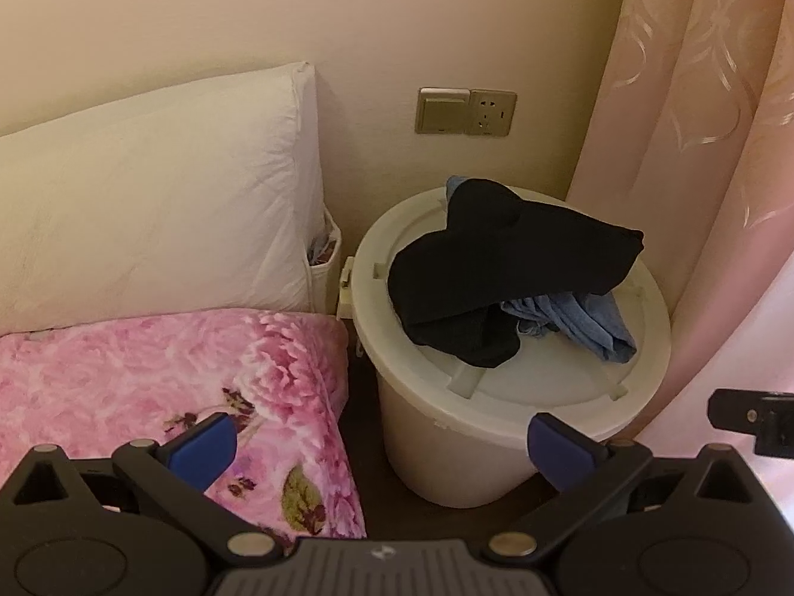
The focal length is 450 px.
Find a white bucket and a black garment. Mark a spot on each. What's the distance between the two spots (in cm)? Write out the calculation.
White bucket: pixel (456, 419), depth ≈ 49.8 cm
Black garment: pixel (502, 246), depth ≈ 47.7 cm
Gap across the image ≈ 20.2 cm
Depth gap = 49.8 − 47.7 = 2.1 cm
Straight-line distance = √(gap across the image² + depth gap²) = √(20.2² + 2.1²) = 20.3 cm
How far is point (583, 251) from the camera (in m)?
0.475
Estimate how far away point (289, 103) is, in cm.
50.8
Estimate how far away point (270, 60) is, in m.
0.585
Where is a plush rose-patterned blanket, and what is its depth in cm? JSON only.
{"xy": [87, 390], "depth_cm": 47.3}
